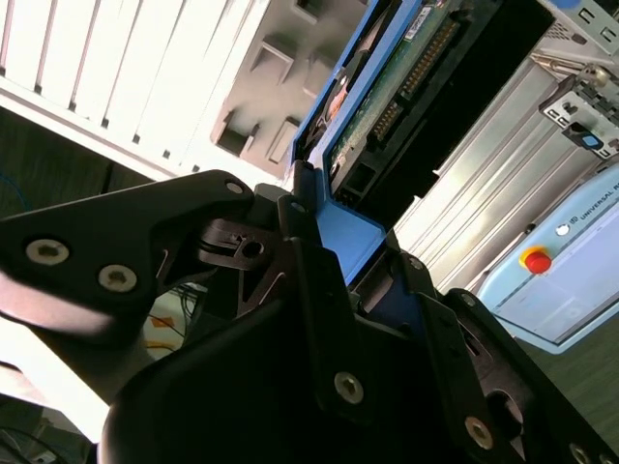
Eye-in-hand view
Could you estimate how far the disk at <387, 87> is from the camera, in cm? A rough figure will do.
~13 centimeters.

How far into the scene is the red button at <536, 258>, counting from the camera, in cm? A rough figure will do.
~49 centimeters.

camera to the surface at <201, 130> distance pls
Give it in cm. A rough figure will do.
~47 centimeters.

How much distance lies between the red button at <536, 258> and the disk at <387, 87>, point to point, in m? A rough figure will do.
~0.45 meters.

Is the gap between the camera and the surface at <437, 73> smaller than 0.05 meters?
No.

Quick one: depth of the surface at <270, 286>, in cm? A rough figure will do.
~10 centimeters.

